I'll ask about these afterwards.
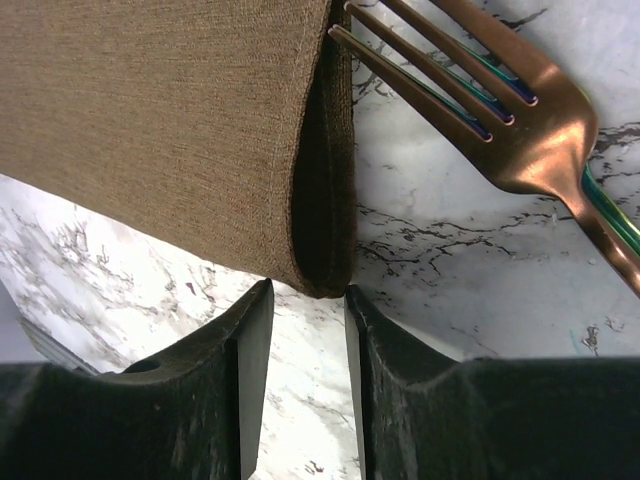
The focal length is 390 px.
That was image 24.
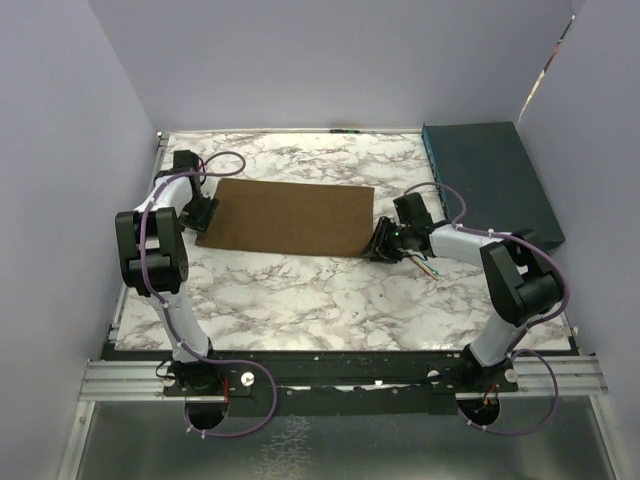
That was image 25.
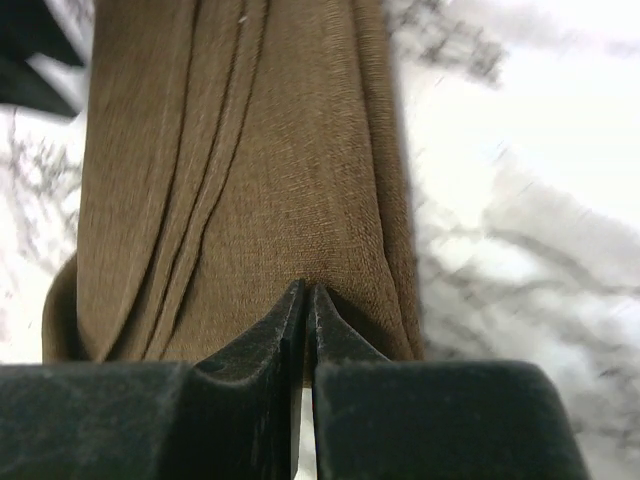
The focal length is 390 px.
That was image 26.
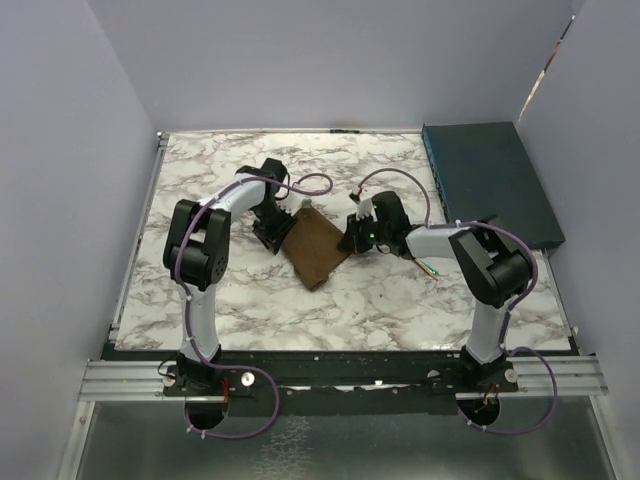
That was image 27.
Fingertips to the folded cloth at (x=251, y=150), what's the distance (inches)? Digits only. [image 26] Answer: 2.6
